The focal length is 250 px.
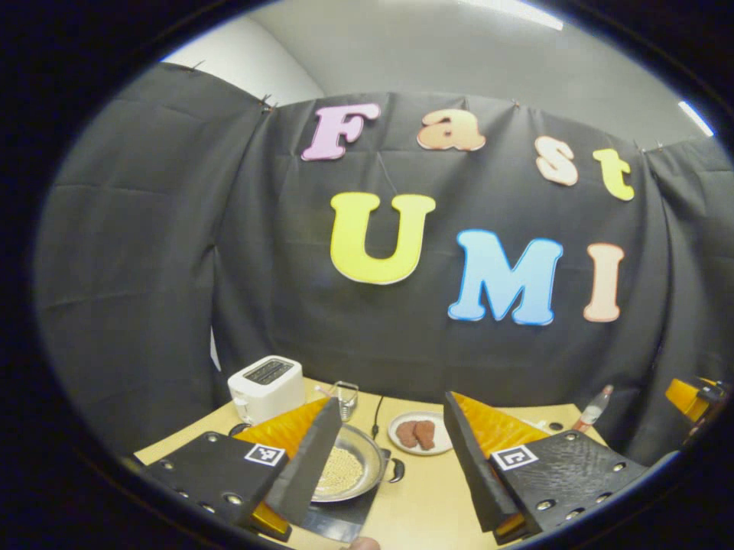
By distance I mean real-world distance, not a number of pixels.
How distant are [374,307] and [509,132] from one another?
908 millimetres

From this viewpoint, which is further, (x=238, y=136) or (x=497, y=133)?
(x=238, y=136)

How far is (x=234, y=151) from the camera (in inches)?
37.09

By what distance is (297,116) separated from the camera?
862 mm

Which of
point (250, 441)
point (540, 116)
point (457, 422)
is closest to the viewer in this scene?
point (250, 441)

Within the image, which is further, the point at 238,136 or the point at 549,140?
the point at 238,136

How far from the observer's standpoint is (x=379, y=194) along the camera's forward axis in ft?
2.586

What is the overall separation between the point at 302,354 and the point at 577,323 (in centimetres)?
105.8

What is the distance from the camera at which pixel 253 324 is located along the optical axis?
36.95 inches

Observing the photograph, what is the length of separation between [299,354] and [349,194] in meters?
0.707

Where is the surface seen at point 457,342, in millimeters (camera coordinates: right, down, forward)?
(298, 257, 744)

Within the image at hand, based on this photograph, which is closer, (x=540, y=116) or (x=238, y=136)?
(x=540, y=116)

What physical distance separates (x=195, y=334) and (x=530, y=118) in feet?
5.677

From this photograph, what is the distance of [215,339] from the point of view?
1.007 metres

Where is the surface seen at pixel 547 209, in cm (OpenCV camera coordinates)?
(61.0, -26.4, 64.6)

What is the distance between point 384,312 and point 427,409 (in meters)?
0.419

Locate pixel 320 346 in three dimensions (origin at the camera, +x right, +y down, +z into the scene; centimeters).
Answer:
(-17.8, 30.0, 86.6)

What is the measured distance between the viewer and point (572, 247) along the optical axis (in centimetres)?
62.5

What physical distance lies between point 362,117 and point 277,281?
0.820m

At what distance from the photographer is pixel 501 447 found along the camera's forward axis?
0.213 feet

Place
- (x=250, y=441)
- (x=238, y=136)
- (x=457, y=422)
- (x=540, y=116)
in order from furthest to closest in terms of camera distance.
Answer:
(x=238, y=136), (x=540, y=116), (x=457, y=422), (x=250, y=441)

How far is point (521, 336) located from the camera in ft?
2.248

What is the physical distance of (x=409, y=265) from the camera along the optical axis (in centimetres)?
77.0
